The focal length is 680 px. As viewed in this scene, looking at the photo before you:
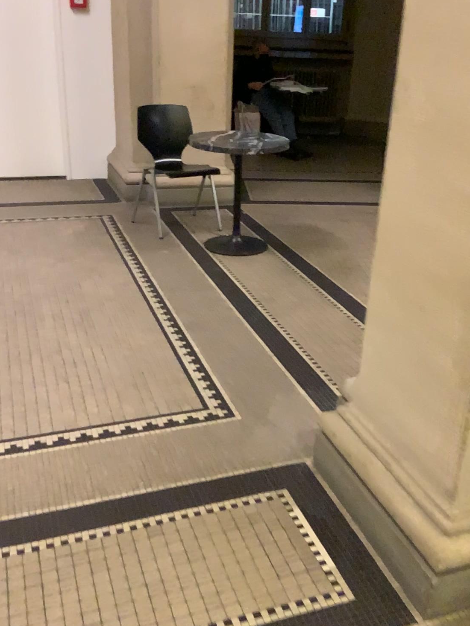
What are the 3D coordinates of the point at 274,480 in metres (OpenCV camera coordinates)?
(0.13, 0.56, 2.28)

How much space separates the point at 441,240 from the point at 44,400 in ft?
5.63

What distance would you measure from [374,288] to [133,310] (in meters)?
1.80

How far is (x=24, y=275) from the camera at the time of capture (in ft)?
13.0

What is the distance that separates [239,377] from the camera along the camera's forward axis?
9.62ft

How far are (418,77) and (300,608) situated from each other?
4.62 ft

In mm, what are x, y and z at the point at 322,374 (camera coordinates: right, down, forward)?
(386, 272, 2981)

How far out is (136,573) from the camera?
1899 mm

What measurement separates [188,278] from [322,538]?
2.22 meters

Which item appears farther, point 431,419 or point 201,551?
point 201,551

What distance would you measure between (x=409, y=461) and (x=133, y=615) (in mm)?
856

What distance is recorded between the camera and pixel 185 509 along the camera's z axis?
2.14m

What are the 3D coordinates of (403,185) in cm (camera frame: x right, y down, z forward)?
(45, -34, 180)

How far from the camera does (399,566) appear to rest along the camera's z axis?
6.12 feet

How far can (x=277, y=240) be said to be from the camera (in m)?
4.74

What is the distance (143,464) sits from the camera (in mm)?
2345

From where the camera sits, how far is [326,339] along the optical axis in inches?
130

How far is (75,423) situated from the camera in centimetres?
258

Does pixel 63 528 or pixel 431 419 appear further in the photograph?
pixel 63 528

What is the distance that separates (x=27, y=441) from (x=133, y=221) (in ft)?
9.21
